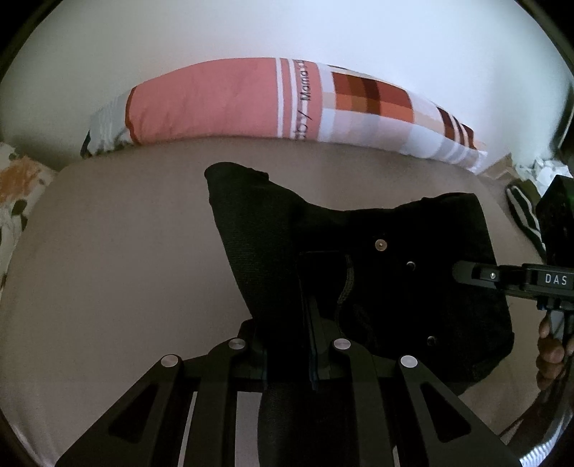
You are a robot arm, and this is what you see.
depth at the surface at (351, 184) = 0.324 m
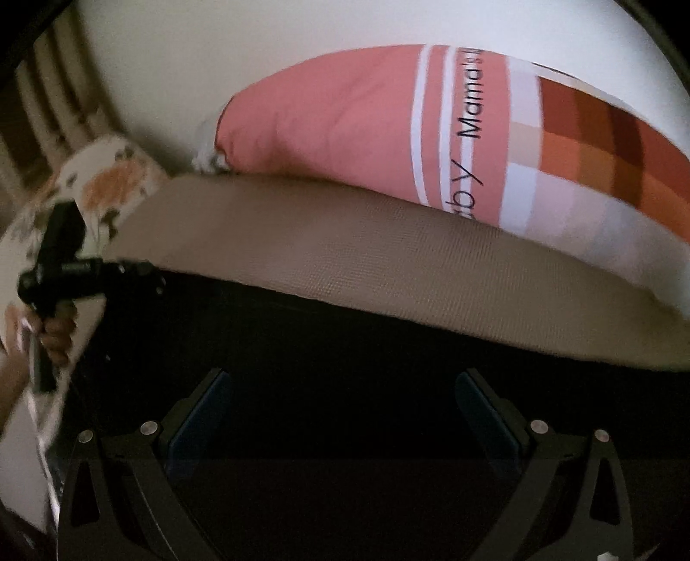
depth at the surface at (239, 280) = 0.231 m
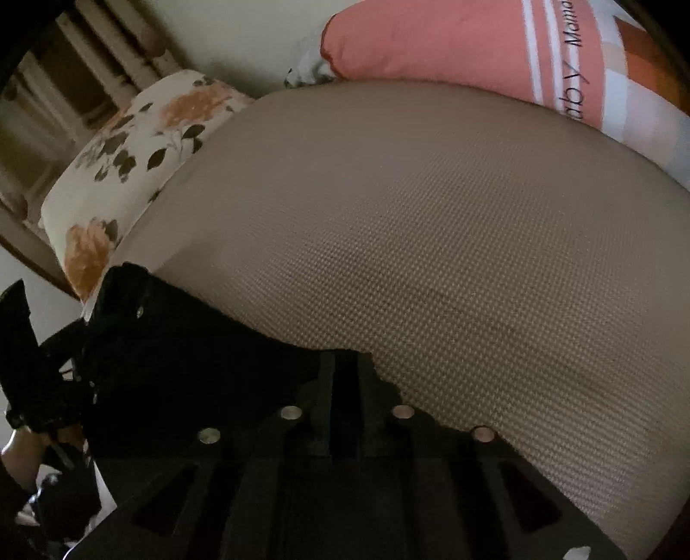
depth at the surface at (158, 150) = 0.387 m
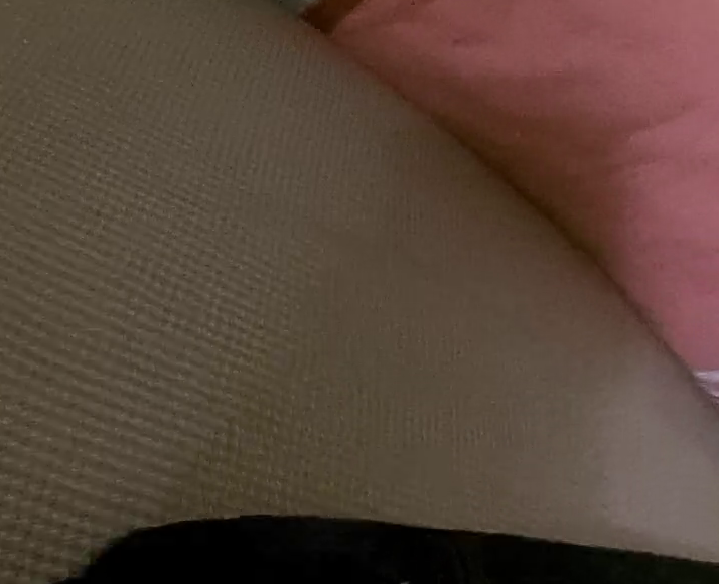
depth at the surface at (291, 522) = 0.116 m
